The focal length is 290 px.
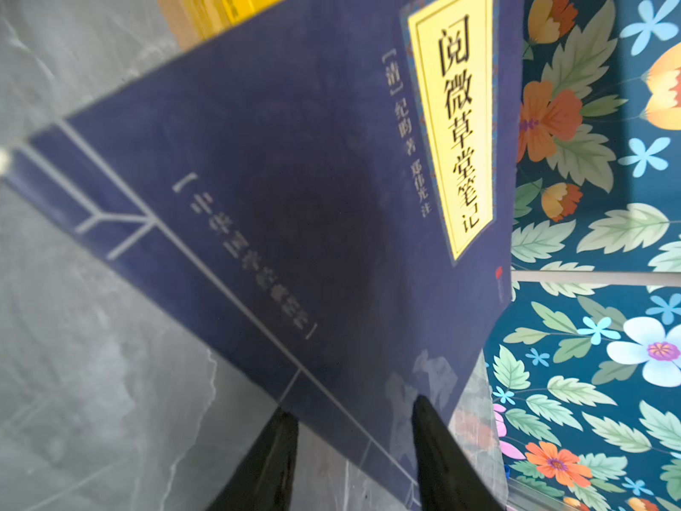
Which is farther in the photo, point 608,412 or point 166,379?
point 608,412

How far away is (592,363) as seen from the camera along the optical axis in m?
0.35

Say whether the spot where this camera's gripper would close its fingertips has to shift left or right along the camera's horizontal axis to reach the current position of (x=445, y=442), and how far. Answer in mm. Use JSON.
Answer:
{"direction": "right", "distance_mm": 22}

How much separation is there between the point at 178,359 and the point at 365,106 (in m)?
0.11

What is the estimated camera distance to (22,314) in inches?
3.40

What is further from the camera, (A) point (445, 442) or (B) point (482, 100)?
(B) point (482, 100)

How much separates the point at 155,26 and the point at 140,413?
0.13 m

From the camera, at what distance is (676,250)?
0.25m

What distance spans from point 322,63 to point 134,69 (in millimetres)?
78

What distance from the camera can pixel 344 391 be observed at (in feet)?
0.33

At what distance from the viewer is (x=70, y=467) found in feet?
0.31

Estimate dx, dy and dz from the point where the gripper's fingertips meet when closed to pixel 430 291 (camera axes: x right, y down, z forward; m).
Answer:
(0.037, -0.033, 0.030)

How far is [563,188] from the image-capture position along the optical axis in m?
0.28

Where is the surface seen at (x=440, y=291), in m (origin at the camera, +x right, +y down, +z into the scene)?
(0.047, 0.015, 0.132)

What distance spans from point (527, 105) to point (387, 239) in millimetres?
273

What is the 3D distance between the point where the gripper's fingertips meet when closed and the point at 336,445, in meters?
0.02

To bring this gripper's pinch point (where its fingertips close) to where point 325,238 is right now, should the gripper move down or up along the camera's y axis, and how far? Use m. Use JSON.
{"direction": "up", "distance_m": 0.052}

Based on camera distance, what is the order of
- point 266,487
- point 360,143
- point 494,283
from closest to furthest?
point 266,487
point 360,143
point 494,283

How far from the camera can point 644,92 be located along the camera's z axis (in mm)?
221

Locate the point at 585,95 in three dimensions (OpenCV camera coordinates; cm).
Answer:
(21.9, -13.4, 24.2)

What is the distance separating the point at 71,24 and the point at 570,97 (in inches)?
13.39

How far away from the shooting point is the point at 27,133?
85 mm

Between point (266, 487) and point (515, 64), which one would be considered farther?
point (515, 64)

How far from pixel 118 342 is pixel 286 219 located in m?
0.08

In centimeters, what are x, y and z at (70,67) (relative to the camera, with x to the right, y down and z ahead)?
(-8.3, -5.4, 9.1)

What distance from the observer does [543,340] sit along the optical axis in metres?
0.37

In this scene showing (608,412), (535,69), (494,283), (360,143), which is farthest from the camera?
(608,412)
